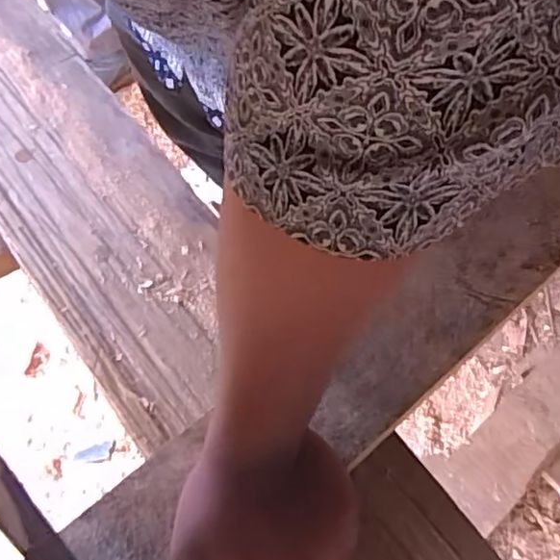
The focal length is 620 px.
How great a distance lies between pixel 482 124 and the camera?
6.90 inches

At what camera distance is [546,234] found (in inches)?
20.08

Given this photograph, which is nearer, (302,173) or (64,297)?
(302,173)

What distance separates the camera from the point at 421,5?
0.149 meters

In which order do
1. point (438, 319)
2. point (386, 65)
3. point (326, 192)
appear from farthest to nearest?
point (438, 319) → point (326, 192) → point (386, 65)

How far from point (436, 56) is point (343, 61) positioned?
1.05 inches

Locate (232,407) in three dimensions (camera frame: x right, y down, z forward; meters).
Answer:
(-0.024, 0.065, 0.339)

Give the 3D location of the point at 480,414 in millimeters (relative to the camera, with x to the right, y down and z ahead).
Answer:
(384, 250, 1179)

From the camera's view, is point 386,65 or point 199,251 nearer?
point 386,65

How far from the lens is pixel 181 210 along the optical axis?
22.26 inches

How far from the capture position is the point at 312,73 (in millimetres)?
177

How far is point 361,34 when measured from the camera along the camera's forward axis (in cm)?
16.0

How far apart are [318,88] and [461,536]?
14.71 inches

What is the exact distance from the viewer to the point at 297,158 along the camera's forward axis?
0.205 meters

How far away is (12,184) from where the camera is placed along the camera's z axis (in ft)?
1.907

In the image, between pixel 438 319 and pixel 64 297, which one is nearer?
pixel 438 319

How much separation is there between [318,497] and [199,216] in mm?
272

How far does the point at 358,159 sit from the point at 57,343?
1.254 m

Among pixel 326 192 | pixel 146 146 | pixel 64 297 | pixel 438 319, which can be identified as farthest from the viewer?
pixel 146 146

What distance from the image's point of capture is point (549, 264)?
0.498 metres

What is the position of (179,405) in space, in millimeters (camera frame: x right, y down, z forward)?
(-74, 92, 493)

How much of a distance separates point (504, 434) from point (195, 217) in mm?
768

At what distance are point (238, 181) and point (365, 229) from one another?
5.4 cm
